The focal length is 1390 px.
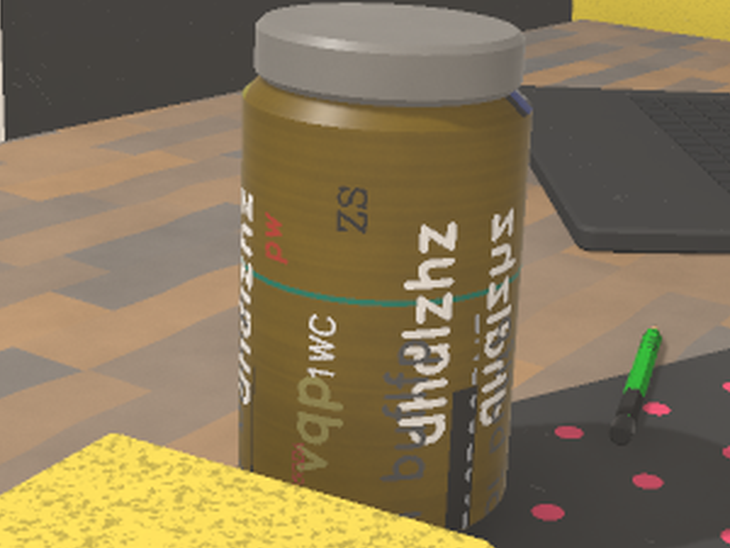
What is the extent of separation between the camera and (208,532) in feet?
1.017

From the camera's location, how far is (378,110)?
333 millimetres

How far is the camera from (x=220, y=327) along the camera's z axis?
52.6 centimetres

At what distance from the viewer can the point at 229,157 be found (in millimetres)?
760

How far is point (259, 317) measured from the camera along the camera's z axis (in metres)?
0.364

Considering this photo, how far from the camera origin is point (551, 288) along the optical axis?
1.893 ft

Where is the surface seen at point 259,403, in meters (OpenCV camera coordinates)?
(-0.027, 0.034, 0.372)

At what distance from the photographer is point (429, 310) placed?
13.68 inches

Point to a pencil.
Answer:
(636,388)

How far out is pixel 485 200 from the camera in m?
0.345

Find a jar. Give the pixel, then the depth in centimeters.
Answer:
[383, 254], 34.1 centimeters

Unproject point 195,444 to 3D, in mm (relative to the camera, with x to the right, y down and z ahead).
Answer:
(-51, 52, 434)
